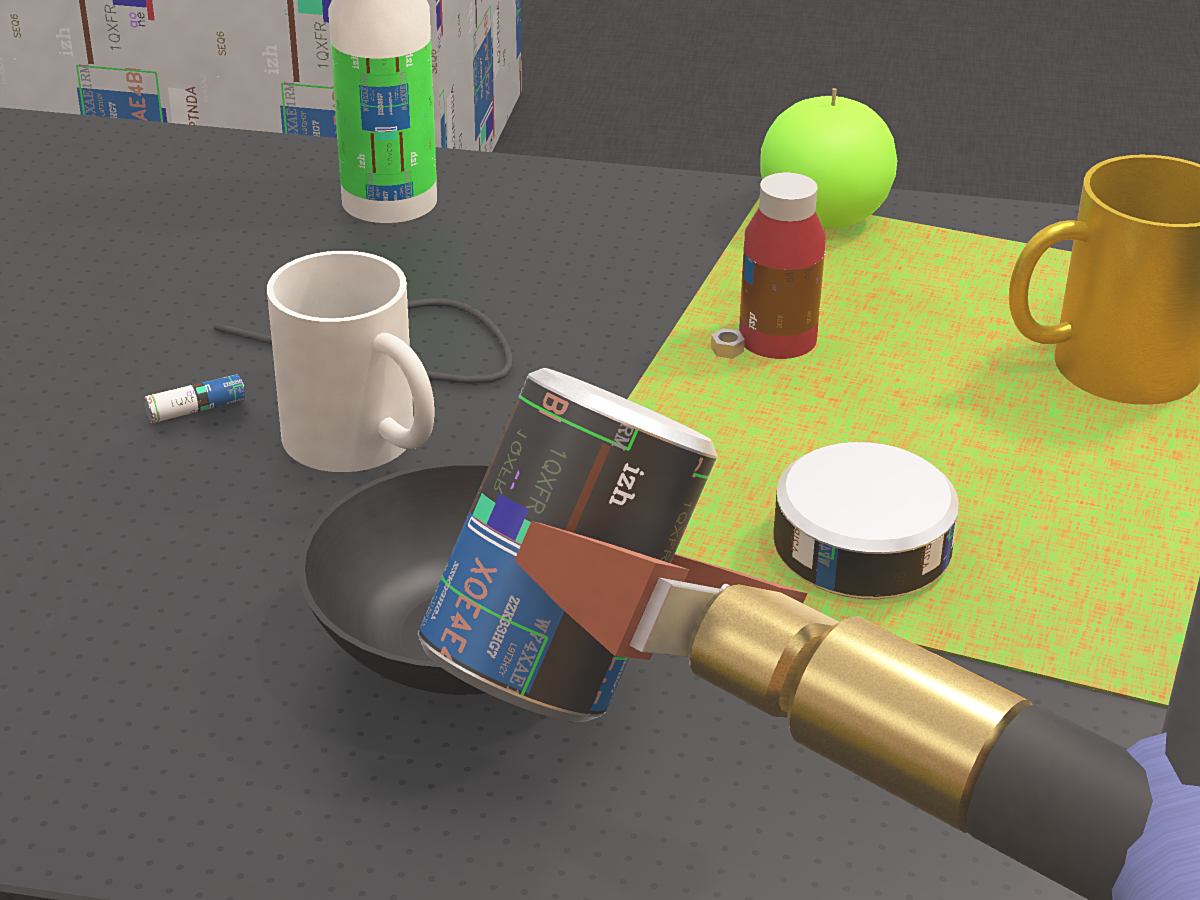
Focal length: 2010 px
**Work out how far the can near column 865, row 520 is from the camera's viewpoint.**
approximately 92.1 cm

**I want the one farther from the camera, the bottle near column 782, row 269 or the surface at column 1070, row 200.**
the surface at column 1070, row 200

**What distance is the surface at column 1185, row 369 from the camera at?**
approximately 105.8 cm

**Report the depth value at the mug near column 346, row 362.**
approximately 97.2 cm

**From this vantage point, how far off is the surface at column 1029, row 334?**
approximately 106.4 cm

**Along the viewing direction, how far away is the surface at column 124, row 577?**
approximately 93.9 cm

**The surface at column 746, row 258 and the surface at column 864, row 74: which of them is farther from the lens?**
the surface at column 864, row 74

